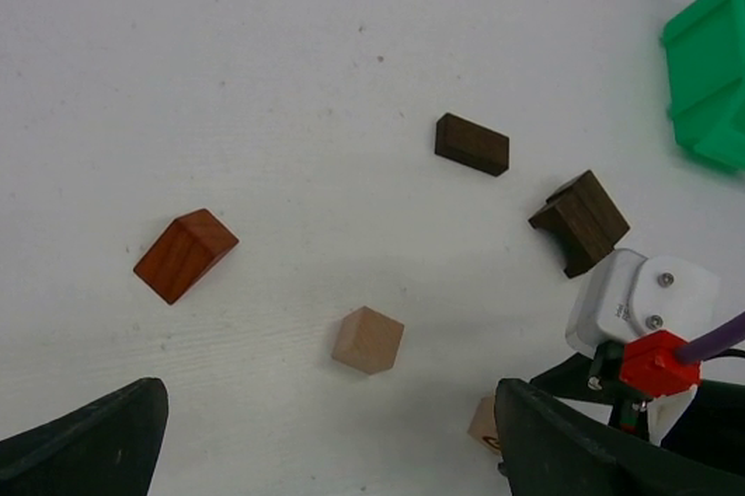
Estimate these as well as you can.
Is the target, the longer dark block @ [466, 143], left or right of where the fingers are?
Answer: Easy: right.
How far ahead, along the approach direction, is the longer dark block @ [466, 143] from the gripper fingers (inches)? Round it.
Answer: 12 inches from the fingertips.
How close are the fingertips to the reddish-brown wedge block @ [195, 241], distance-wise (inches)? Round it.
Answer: approx 8 inches
